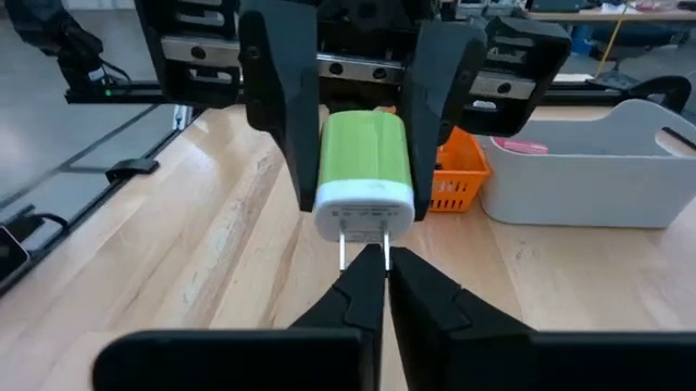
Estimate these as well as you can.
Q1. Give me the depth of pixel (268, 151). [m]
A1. 0.473

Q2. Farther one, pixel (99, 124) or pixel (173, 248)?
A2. pixel (99, 124)

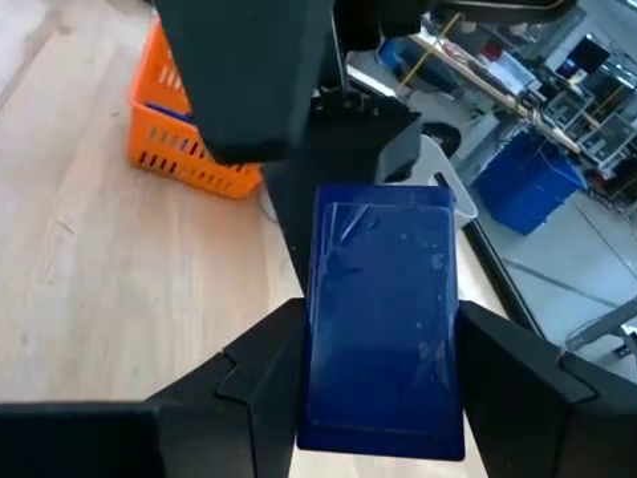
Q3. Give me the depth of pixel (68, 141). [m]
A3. 0.293

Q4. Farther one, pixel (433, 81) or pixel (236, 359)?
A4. pixel (433, 81)

